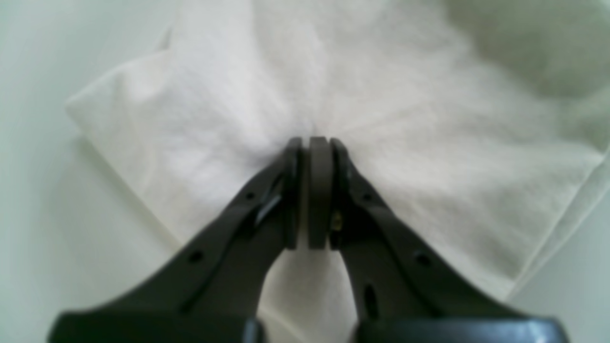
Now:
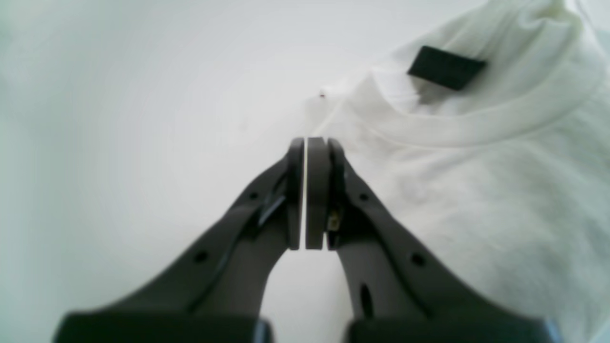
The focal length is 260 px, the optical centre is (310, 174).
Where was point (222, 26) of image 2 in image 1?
out of view
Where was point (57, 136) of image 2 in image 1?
out of view
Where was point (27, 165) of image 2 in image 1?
out of view
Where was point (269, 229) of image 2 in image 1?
on the gripper
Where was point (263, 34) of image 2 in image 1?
out of view
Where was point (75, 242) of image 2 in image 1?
out of view
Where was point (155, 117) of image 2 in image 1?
out of view
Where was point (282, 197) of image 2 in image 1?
on the gripper
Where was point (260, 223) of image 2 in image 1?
on the gripper
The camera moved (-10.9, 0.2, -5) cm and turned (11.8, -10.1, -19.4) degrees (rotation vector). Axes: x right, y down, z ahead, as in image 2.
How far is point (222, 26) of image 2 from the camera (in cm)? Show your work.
Same point in image 1: out of view, so can't triangulate
Depth by eye ≈ 25.3 cm
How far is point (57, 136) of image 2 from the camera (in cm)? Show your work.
Same point in image 1: out of view, so can't triangulate
Depth by eye ≈ 25.0 cm
